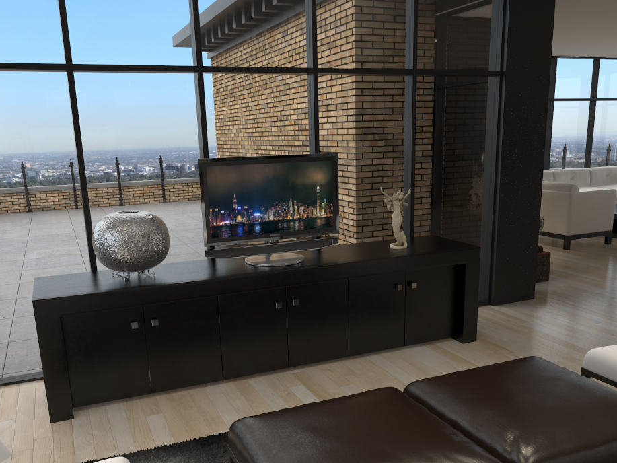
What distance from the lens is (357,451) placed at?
206cm

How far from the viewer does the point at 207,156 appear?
4.25 metres

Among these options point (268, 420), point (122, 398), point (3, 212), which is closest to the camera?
point (268, 420)

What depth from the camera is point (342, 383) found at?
3803 millimetres

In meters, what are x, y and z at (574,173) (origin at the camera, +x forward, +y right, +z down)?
(10.56, 4.65, -1.00)

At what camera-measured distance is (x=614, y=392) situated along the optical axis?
2.50 m

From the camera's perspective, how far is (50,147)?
389 centimetres

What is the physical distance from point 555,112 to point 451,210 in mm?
6525

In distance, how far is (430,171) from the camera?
5.07m

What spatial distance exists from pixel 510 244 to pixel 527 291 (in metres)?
0.53

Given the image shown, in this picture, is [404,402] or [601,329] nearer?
[404,402]

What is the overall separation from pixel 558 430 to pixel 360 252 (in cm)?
226

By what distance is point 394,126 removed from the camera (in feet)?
16.0

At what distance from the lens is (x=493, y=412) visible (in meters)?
2.35

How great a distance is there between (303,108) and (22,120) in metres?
1.92

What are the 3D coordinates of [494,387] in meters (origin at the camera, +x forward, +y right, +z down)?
(2.55, 0.82, 0.68)

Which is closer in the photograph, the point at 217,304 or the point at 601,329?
the point at 217,304

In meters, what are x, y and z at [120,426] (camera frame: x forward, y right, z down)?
(3.28, -1.07, 1.11)

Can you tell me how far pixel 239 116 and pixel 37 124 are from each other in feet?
4.38

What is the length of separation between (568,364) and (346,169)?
85.4 inches

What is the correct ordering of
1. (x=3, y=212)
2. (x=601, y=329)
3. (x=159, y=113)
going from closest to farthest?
(x=3, y=212) → (x=159, y=113) → (x=601, y=329)

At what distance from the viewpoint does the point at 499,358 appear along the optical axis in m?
4.16

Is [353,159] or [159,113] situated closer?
[159,113]
